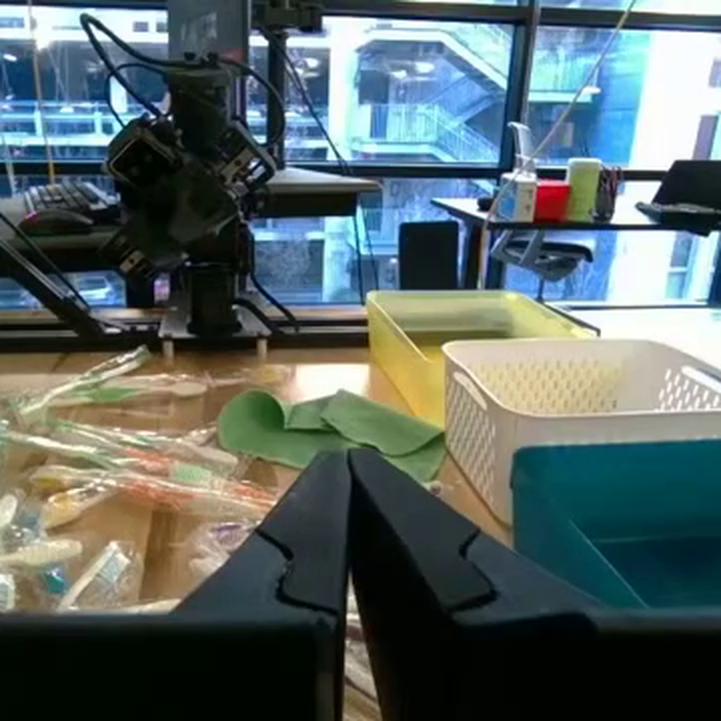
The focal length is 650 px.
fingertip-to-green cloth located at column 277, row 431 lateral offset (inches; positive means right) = -1
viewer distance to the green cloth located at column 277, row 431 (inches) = 21
